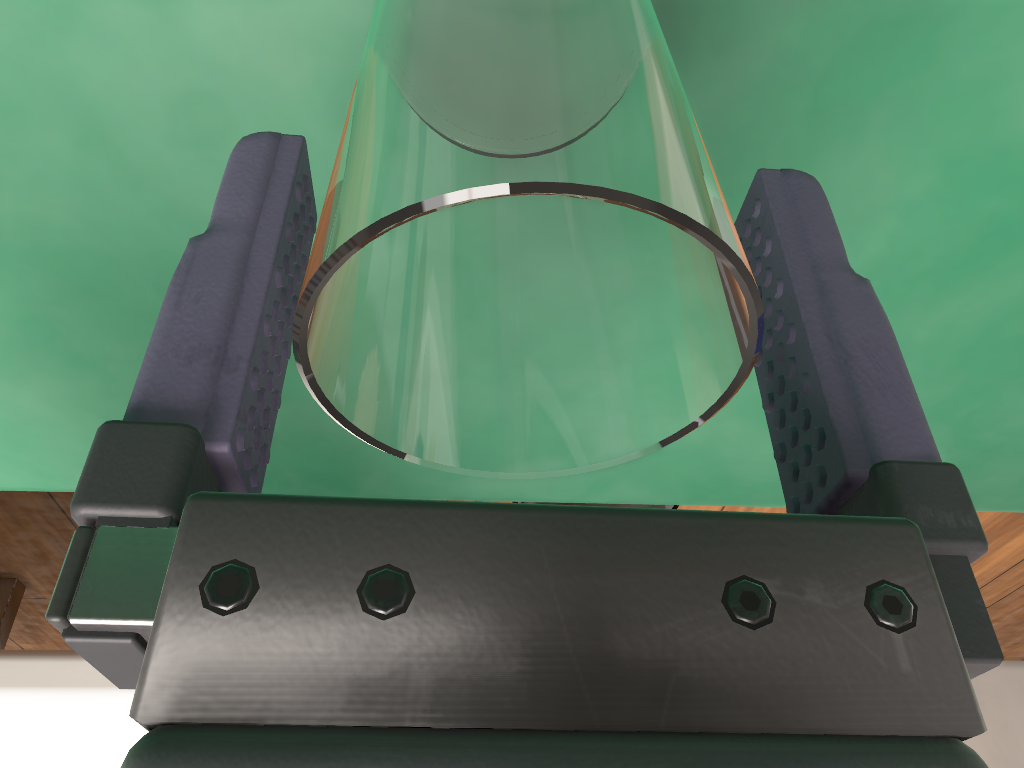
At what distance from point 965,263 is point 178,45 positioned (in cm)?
21.7

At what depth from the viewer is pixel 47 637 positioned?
107.49 inches

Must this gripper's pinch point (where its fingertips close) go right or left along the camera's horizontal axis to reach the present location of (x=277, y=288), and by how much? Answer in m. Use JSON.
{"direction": "left", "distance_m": 0.034}

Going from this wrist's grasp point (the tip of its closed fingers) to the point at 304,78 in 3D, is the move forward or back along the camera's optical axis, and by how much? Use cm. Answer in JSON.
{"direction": "forward", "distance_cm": 5.0}

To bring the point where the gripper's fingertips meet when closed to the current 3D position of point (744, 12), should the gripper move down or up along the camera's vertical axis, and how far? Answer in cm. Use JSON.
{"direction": "up", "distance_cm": 4.8}

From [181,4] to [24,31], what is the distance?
3.5cm

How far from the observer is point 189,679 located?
61mm

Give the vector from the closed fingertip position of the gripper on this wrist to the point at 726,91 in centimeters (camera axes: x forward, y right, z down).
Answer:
(5.5, 4.7, -3.7)

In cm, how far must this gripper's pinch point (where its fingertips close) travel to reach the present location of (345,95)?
7.6

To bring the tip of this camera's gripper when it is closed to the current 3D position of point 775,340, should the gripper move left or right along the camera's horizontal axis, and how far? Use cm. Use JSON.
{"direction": "right", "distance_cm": 3.5}

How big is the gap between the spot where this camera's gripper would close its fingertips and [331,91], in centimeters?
7.8

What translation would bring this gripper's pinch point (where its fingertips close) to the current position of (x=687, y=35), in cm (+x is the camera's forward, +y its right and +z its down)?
(4.4, 3.5, -4.5)

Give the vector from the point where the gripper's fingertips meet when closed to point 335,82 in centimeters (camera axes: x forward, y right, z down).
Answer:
(5.1, -4.3, -3.7)

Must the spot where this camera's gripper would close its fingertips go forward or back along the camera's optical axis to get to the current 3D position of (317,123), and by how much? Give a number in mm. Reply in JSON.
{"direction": "forward", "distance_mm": 59}

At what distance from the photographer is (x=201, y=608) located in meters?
0.064

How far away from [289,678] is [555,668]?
0.021 m

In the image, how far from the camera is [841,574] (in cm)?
7.1

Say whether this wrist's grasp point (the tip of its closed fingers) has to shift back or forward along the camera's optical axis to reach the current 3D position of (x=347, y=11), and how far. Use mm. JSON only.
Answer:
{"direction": "forward", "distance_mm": 38}

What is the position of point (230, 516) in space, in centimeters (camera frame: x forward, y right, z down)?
(6.9, -2.5, 1.2)

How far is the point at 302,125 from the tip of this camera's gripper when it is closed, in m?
0.085
